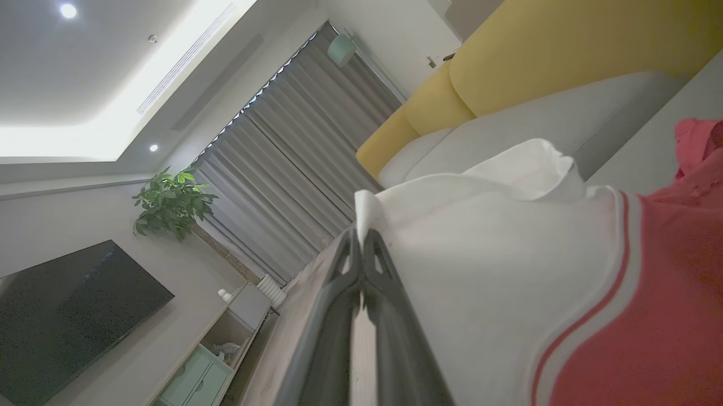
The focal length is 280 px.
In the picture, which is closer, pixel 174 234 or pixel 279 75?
pixel 174 234

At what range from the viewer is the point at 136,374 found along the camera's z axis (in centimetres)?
170.9

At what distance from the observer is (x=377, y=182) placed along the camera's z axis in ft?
12.10

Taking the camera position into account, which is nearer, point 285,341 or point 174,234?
point 285,341

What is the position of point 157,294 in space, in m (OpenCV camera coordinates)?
(-1.667, 0.646, 2.192)

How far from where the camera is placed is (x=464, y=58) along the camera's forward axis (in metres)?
1.29

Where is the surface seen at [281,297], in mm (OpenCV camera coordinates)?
(-933, 955, 3170)

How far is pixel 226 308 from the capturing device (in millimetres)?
2333

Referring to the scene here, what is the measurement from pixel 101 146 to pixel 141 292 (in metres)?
1.57

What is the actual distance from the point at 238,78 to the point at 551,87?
3.48 metres

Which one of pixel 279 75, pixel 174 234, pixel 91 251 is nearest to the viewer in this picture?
pixel 91 251

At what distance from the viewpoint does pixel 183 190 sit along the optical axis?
9.498ft

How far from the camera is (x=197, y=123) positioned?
11.227 feet

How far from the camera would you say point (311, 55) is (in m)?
3.43

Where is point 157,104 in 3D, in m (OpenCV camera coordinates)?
(-2.013, -1.094, 2.645)

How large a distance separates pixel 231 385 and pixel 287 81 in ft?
10.95

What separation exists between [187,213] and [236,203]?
780 millimetres

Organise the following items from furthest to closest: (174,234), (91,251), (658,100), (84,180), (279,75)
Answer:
(279,75) > (174,234) > (84,180) > (91,251) > (658,100)

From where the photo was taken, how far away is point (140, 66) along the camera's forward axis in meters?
2.37

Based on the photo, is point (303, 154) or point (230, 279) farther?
point (303, 154)

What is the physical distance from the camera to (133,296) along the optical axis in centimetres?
200.7

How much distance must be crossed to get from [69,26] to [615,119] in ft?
9.51

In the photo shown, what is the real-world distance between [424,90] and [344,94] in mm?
1842
